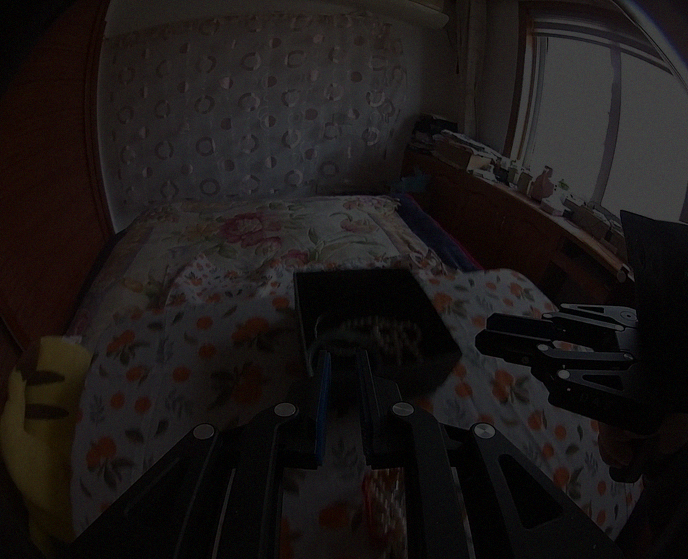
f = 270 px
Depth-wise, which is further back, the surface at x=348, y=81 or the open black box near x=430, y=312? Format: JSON {"answer": "surface at x=348, y=81"}
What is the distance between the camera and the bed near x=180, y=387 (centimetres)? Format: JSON {"answer_cm": 20.4}
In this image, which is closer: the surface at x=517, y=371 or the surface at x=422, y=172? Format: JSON {"answer": "surface at x=517, y=371"}
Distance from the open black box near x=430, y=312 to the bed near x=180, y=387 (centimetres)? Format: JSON {"answer_cm": 25.1}
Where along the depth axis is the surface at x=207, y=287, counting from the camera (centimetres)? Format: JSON {"answer_cm": 69.1}
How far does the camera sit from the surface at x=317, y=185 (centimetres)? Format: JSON {"answer_cm": 200.5}
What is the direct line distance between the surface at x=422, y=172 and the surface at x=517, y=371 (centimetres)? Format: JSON {"answer_cm": 197.1}
